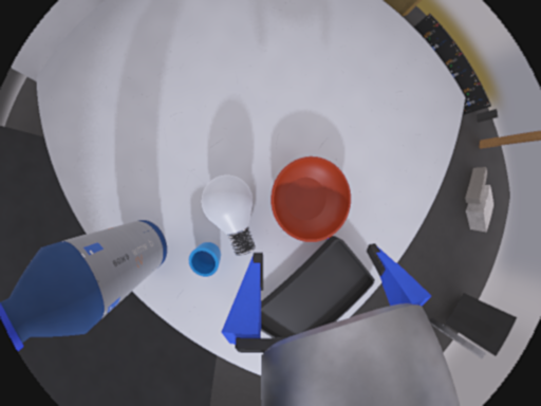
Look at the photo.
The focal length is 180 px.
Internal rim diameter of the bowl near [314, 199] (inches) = 3.6
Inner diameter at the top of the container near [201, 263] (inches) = 1.1
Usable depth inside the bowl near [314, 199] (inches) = 1.1
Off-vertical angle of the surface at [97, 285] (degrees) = 0
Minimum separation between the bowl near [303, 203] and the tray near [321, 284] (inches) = 0.6
